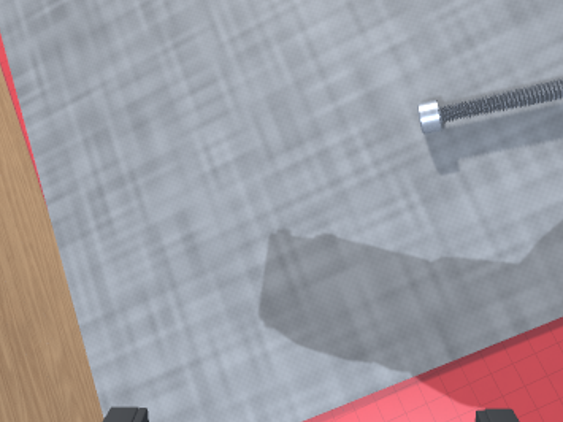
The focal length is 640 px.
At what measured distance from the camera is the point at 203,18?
307mm

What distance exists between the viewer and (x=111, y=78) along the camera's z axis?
12.46 inches

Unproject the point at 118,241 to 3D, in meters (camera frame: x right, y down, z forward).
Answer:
(-0.073, 0.014, 0.295)

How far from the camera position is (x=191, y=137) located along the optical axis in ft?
0.969

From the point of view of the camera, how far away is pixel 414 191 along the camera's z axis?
0.257 meters

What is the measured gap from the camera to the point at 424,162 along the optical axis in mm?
258

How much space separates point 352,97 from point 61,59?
152 mm

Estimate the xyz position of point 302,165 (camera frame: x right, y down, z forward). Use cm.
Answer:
(0.9, -1.9, 27.5)

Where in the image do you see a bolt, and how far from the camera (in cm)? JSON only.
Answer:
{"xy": [489, 103], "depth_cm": 24.5}

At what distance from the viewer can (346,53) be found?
0.280 meters

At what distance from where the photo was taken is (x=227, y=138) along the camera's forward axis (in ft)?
0.948

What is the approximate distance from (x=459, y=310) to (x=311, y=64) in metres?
0.123

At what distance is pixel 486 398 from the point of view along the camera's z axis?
0.763ft
